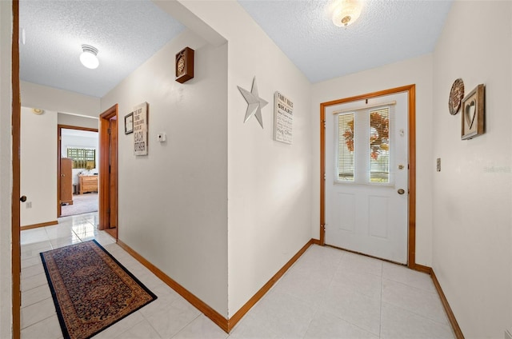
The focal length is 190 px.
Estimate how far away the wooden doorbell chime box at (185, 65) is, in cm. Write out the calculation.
Opposite edges: (185, 47), (184, 82)
True size: about 30.3 cm
Apparent size = sqrt((185 - 184)^2 + (82 - 47)^2) = 35 px
Depth = focal length * true size / apparent size = 190 * 30.3 / 35 = 164.5 cm
